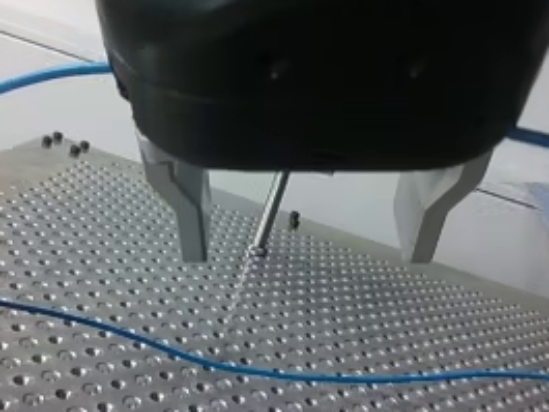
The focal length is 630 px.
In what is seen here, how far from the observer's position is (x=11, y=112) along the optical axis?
114.4cm

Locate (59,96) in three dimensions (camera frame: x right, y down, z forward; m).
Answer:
(-0.388, -0.197, 1.130)

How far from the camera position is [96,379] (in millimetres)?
304

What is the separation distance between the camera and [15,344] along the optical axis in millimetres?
309

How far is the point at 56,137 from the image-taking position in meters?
0.68

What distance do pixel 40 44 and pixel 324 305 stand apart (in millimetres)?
853

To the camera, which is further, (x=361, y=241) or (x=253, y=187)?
(x=253, y=187)

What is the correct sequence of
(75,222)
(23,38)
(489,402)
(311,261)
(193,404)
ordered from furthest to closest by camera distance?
(23,38) > (311,261) > (75,222) > (489,402) > (193,404)

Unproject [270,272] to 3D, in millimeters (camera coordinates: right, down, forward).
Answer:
(-3, 54, 515)

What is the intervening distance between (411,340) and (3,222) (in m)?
0.31

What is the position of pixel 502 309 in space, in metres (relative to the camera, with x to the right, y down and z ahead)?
(0.222, 0.101, 0.619)

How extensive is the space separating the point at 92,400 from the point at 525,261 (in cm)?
102.1

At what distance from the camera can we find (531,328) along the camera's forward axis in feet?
1.96

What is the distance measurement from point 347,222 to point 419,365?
0.73 metres

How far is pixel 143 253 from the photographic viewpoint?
464 millimetres

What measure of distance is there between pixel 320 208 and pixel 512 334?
24.31 inches

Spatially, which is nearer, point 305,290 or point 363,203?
point 305,290

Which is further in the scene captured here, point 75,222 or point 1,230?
point 75,222

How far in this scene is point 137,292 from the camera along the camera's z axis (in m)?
0.41

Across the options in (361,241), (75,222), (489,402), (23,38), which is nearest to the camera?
(489,402)

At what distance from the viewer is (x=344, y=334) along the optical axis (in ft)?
1.46

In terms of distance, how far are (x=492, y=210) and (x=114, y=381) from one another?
0.95 m

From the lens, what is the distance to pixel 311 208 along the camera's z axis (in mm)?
1158
